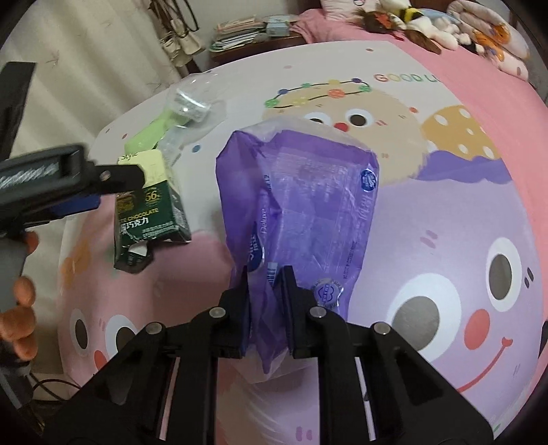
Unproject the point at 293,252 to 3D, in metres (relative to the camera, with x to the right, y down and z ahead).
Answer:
(0.011, 0.020, 0.107)

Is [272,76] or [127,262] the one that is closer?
[127,262]

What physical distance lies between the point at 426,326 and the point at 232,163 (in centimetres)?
16.0

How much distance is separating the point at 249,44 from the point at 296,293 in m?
1.105

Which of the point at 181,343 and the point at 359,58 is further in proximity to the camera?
the point at 359,58

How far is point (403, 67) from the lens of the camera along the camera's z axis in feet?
0.682

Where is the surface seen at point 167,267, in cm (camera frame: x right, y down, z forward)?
(-8.6, 4.4, 15.7)

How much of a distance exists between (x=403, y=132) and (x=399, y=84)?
9.8 centimetres

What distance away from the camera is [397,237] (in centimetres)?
12.4

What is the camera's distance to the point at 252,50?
0.798 meters

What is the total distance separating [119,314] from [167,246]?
9.4 centimetres

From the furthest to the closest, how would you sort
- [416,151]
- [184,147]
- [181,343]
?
[184,147] > [416,151] > [181,343]

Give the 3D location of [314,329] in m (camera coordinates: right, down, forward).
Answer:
(0.016, 0.043, 0.069)

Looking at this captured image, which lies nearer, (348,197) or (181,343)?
(181,343)

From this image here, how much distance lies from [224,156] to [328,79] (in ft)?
0.614

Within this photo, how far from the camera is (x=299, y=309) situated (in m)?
0.079

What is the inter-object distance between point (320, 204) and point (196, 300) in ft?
0.358

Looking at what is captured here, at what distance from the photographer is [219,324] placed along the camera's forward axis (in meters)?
0.068

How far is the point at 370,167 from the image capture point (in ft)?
0.366

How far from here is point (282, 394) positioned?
3.84 inches

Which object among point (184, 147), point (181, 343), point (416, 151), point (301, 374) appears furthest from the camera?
point (184, 147)

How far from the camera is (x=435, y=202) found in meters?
0.125

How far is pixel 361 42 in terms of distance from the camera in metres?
0.265
